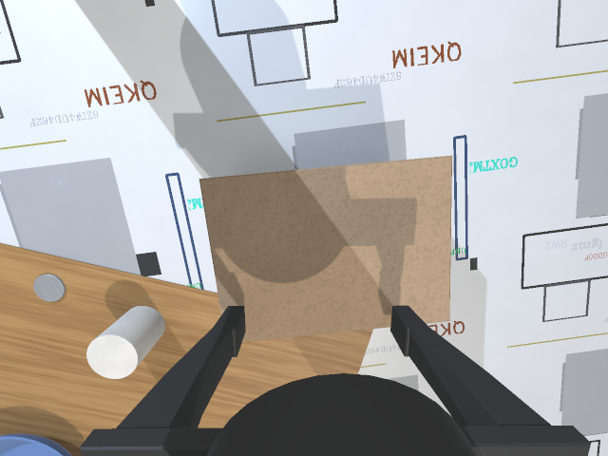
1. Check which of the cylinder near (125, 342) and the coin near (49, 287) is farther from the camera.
coin
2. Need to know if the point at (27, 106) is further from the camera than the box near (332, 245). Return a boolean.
True
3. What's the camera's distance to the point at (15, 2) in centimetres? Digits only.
20.8
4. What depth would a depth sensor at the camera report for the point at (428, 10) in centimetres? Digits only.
21.8
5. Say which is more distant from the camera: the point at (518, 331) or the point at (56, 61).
point at (518, 331)
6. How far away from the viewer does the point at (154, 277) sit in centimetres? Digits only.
25.3
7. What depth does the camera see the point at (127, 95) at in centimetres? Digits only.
22.3
